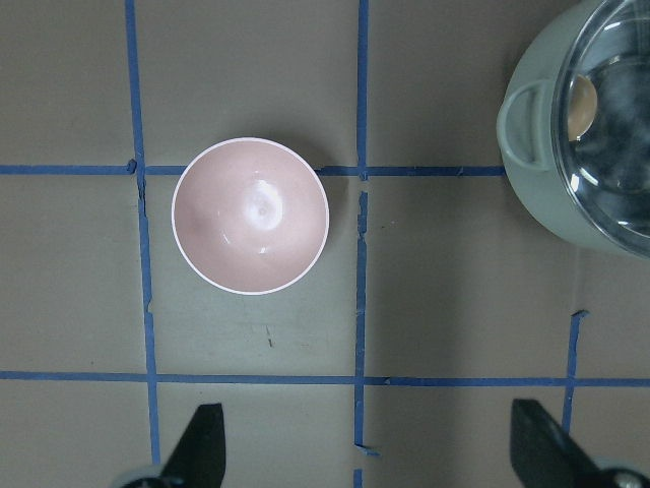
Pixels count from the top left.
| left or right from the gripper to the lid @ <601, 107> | right |
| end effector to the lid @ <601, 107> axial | 30.4 centimetres |
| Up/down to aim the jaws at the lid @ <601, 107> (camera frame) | up |
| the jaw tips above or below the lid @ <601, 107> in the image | below |
